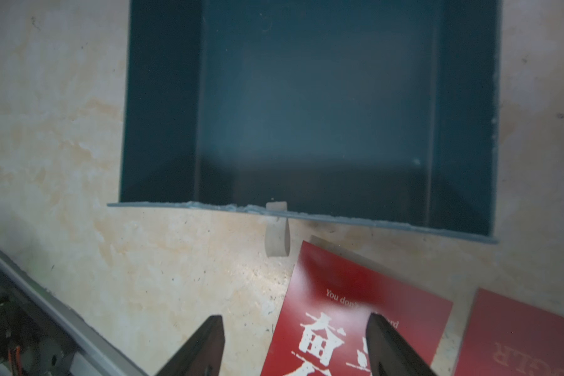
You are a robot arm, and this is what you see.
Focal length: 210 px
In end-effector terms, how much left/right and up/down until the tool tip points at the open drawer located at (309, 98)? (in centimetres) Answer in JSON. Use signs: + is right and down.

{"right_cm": 0.7, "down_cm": -7.9}

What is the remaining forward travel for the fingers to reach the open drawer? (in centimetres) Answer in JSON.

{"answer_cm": 10.2}

